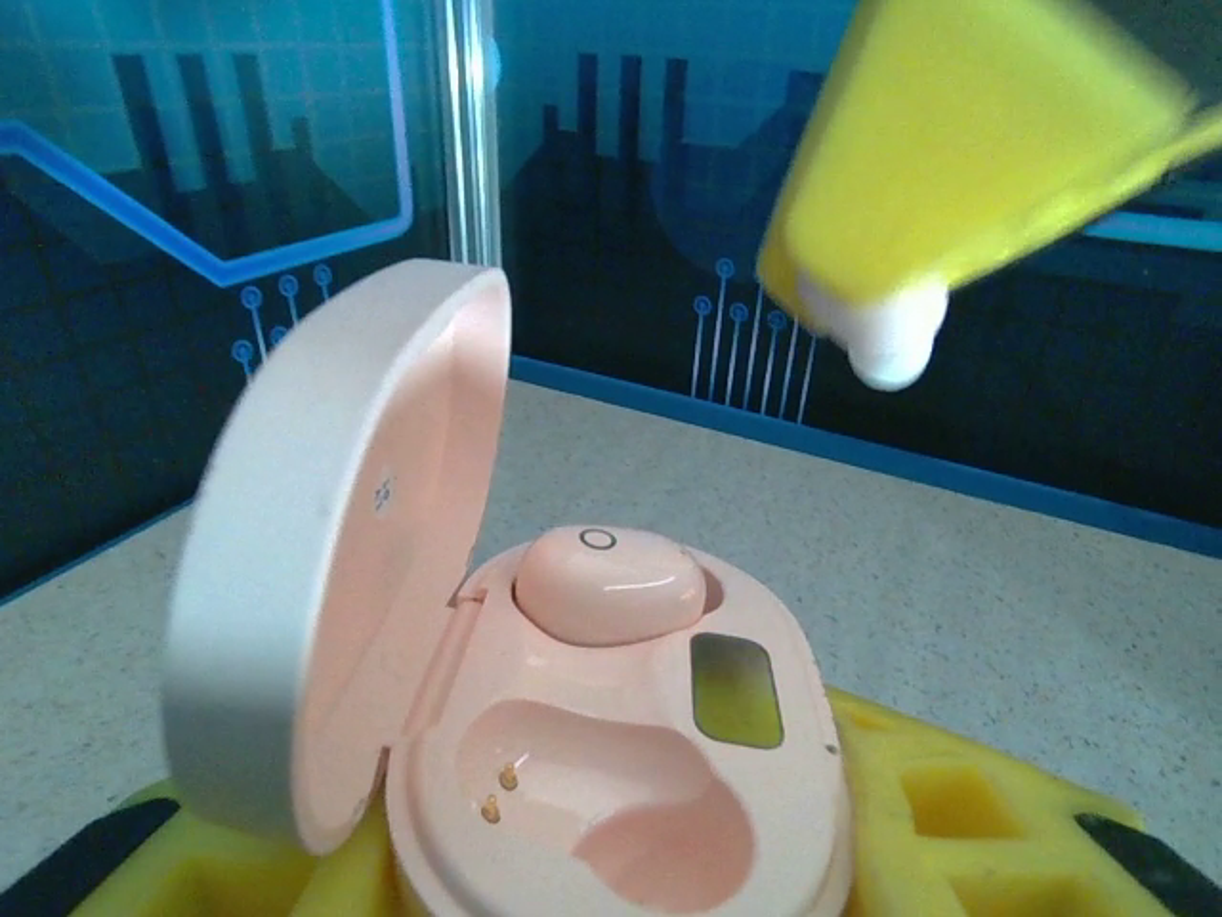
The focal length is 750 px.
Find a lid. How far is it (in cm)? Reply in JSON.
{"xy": [337, 514], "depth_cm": 4.0}
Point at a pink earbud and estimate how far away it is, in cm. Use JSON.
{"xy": [596, 587], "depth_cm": 7.8}
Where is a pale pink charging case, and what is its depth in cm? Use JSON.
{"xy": [554, 734], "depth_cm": 6.5}
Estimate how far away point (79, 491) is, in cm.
50.4
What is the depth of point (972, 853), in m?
0.06
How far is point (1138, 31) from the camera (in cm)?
7.3
